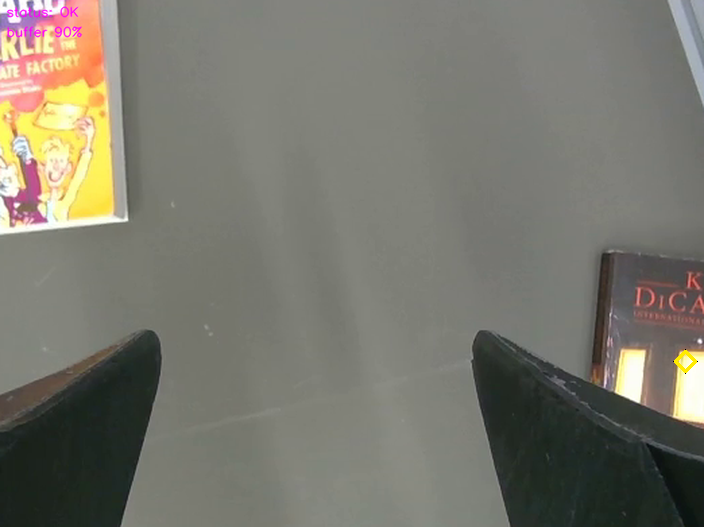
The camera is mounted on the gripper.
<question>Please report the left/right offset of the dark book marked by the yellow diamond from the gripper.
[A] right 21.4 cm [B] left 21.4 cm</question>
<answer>A</answer>
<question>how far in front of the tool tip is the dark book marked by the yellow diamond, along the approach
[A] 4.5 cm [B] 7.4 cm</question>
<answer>B</answer>
